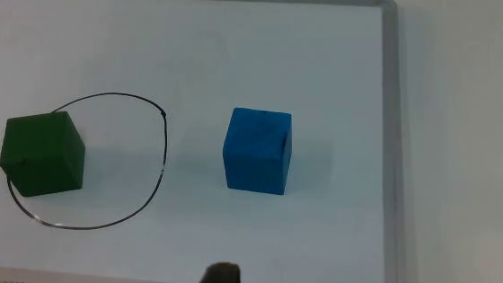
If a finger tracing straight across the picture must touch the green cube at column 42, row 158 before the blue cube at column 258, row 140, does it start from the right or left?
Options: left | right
left
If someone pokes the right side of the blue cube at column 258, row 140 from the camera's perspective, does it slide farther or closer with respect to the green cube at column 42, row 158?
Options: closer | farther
closer
